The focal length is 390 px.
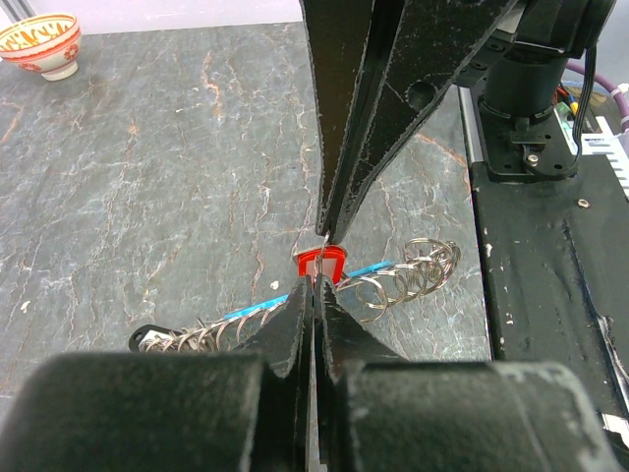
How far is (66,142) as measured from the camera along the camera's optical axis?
0.445m

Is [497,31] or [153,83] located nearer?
[497,31]

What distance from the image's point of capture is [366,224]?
31.7 centimetres

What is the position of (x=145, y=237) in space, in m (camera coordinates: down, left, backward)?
(0.000, 0.152, -0.335)

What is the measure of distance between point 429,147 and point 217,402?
369 mm

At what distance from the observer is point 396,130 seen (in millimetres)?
117

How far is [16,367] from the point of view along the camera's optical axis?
271 millimetres

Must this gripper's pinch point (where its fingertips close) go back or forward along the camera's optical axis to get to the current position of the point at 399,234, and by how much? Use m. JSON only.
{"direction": "forward", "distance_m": 0.158}

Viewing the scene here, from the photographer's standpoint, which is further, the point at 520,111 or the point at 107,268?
the point at 520,111

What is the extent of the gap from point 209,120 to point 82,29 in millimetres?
452

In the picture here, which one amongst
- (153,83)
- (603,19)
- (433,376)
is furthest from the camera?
(153,83)

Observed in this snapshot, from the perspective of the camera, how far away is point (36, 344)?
0.281 m

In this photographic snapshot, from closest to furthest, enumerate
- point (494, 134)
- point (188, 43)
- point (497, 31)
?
1. point (497, 31)
2. point (494, 134)
3. point (188, 43)

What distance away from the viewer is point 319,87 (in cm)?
11.5

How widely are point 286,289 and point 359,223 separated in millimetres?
82

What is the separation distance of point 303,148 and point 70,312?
9.74 inches

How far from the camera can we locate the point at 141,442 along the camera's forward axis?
2.9cm

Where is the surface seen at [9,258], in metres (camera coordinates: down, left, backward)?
(0.018, 0.276, -0.338)

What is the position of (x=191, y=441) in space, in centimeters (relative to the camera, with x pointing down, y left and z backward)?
(1.6, 1.0, -2.9)

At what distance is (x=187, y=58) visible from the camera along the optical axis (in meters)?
0.546

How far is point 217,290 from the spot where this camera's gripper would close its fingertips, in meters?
0.164

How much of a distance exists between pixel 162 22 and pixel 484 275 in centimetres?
65.6

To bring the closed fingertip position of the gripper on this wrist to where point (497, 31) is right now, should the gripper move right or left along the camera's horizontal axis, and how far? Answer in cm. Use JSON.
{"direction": "right", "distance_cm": 5.6}

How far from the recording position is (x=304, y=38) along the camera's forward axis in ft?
1.776

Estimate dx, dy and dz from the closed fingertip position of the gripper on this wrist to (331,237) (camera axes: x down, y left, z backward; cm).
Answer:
(-1.9, -0.6, -1.3)

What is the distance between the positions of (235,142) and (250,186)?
0.074 m

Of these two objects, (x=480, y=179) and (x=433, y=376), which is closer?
(x=433, y=376)
